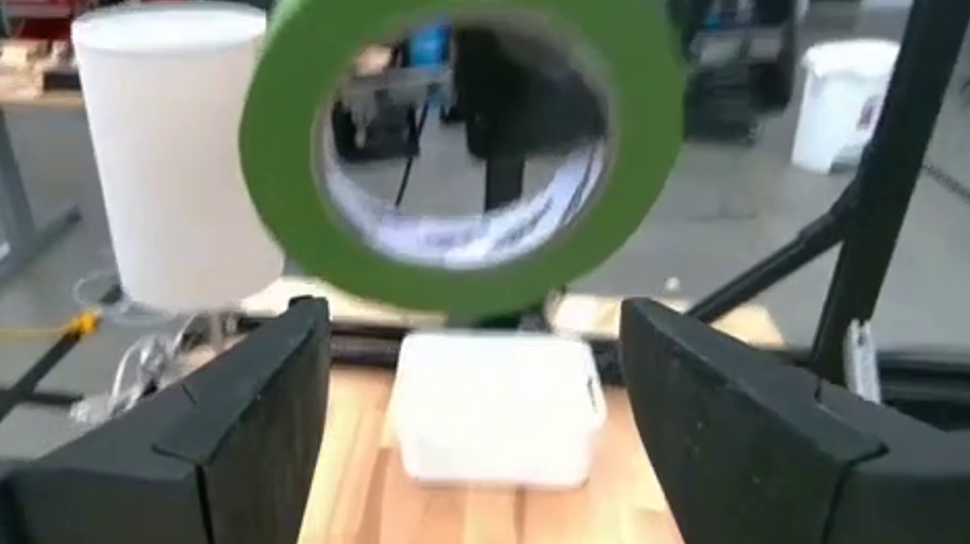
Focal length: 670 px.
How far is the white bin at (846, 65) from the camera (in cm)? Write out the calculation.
Actual size ≈ 68.8 cm
Edge pixels: (816, 170), (854, 41)
Size in the image = √((854 − 816)² + (170 − 41)²) = 134 px
Depth = focal length × actual size ÷ size in the image = 670 × 68.8 ÷ 134 = 344.0 cm
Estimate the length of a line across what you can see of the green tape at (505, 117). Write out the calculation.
Actual size ≈ 11.6 cm
Edge pixels: (267, 45), (671, 167)
Size in the image = √((671 − 267)² + (167 − 45)²) = 422 px
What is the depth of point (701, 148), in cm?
392.7
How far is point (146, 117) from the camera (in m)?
0.53
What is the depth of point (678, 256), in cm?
277.1
